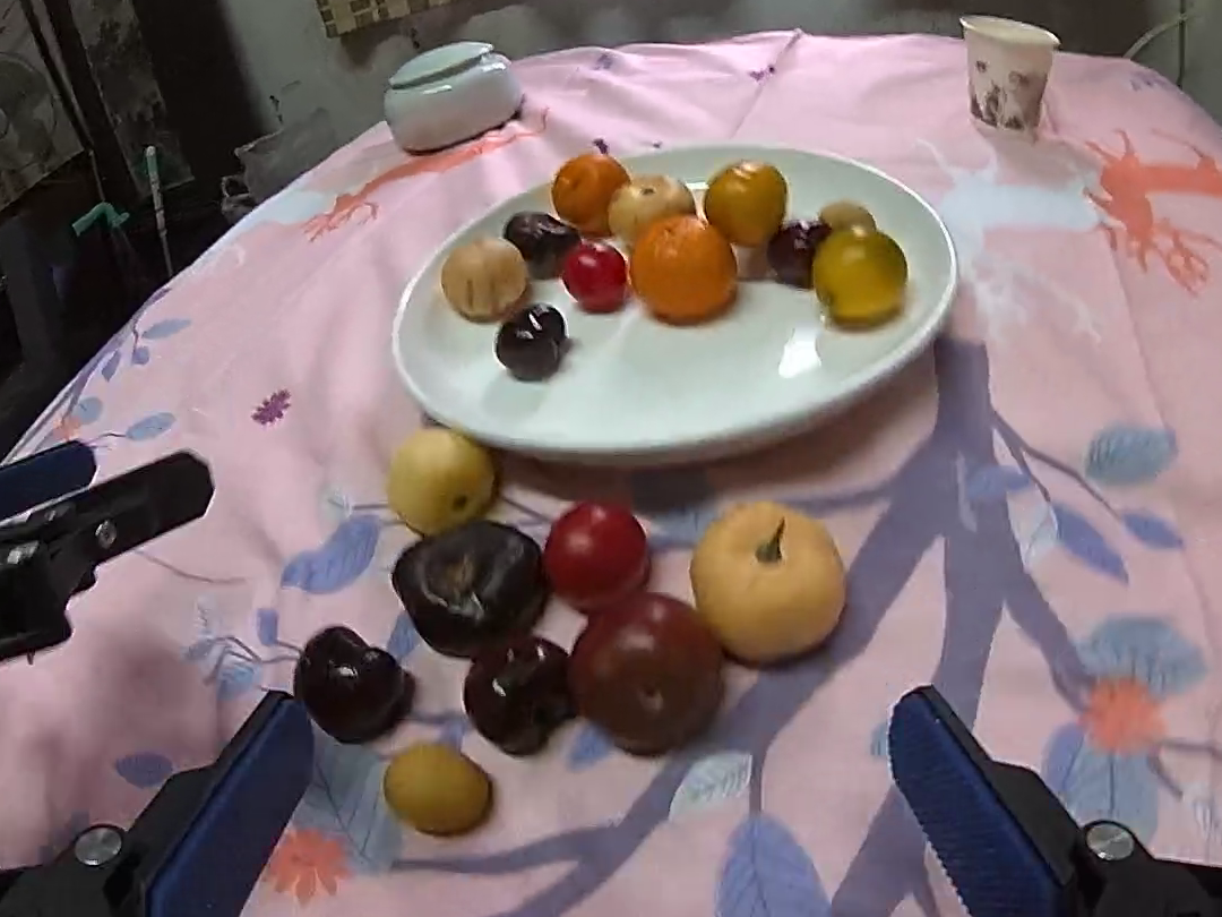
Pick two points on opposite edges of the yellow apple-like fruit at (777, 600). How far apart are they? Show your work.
Real size ≈ 4.7 cm
Edges: (730, 505), (804, 654)
Apparent size = √((804 − 730)² + (654 − 505)²) = 166 px
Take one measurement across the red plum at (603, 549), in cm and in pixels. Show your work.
Real size ≈ 3.3 cm
Edges: (546, 575), (645, 532)
Apparent size = √((645 − 546)² + (575 − 532)²) = 108 px
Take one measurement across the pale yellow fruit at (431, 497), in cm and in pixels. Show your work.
Real size ≈ 3.9 cm
Edges: (411, 530), (469, 438)
Apparent size = √((469 − 411)² + (530 − 438)²) = 109 px
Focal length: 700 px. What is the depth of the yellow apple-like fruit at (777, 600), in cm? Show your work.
Depth = focal length × real size / apparent size = 700 × 4.7 / 166 = 19.8 cm
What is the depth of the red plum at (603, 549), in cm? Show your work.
Depth = focal length × real size / apparent size = 700 × 3.3 / 108 = 21.4 cm
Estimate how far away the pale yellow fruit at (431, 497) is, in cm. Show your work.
Depth = focal length × real size / apparent size = 700 × 3.9 / 109 = 25.0 cm
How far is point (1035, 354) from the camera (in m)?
0.246
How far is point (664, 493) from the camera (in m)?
0.243
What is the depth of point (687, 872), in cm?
15.8
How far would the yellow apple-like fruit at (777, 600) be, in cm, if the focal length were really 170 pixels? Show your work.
Depth = focal length × real size / apparent size = 170 × 4.7 / 166 = 4.8 cm
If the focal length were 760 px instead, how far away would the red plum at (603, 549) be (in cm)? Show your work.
Depth = focal length × real size / apparent size = 760 × 3.3 / 108 = 23.2 cm
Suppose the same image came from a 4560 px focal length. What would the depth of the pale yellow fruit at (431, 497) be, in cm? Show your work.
Depth = focal length × real size / apparent size = 4560 × 3.9 / 109 = 163.2 cm
